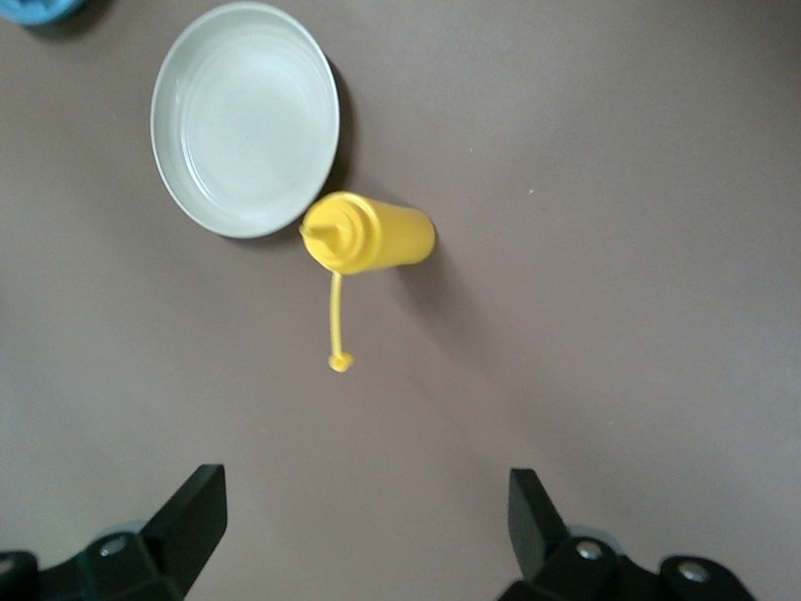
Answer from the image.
> How far do the arm's fingertips sit from the yellow squeeze bottle?
14.6 centimetres
